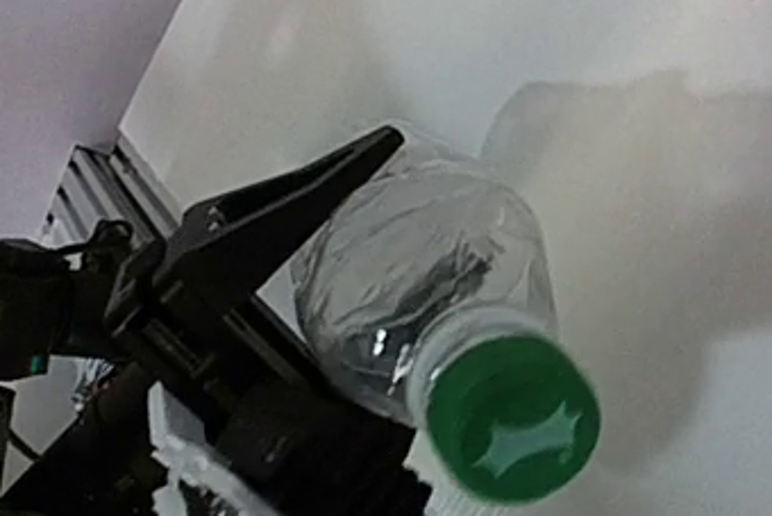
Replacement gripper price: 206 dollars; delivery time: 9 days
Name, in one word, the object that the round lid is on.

Bottle

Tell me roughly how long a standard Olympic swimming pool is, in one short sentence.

A standard Olympic swimming pool is 50 metres long.

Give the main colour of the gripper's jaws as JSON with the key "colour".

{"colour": "black"}

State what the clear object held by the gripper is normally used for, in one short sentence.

It is normally used for holding drinks such as water.

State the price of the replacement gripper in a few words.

206 dollars

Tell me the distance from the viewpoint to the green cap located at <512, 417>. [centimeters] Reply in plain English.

The z-distance from the camera to the green cap located at <512, 417> is 13.4 centimeters.

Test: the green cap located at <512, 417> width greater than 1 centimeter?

yes

